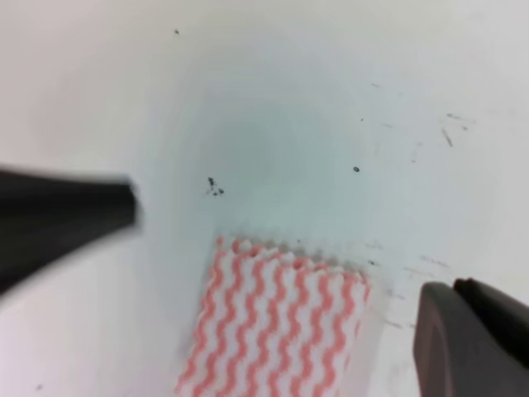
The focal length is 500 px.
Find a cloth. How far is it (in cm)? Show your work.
Position in the image: (278, 324)
Opposite edges: (200, 313), (348, 357)
Apparent size = √((348 − 200)² + (357 − 313)²) = 154 px
Real size ≈ 9.8 cm
Distance = focal length × real size ÷ apparent size = 500 × 9.8 ÷ 154 = 31.8 cm
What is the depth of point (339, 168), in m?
0.33
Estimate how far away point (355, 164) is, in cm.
32.3
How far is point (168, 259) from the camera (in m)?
0.34
